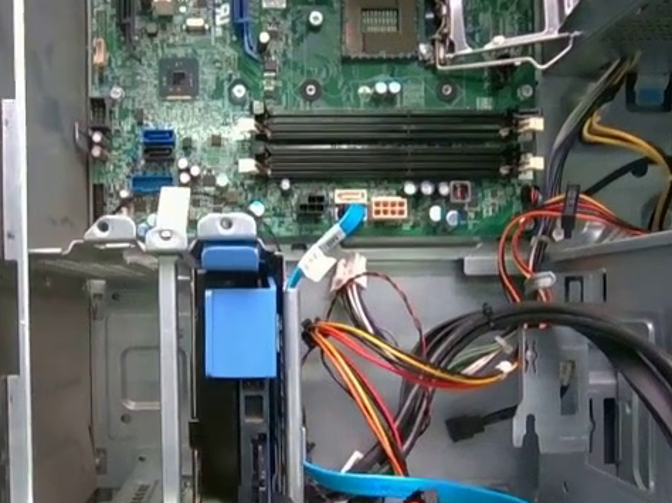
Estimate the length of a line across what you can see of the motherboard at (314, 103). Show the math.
Actual size ~ 24.4 cm
Endpoints: (90, 103), (535, 103)
Size in pixels = 535 - 90 = 445 px
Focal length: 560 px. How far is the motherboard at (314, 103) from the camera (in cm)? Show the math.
Distance = focal length * actual size / size in pixels = 560 * 24.4 / 445 = 30.7 cm
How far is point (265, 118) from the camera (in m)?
0.298
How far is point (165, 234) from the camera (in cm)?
16.6
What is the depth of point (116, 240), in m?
0.166
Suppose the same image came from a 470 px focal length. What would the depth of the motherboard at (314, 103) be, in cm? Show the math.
Distance = focal length * actual size / size in pixels = 470 * 24.4 / 445 = 25.8 cm
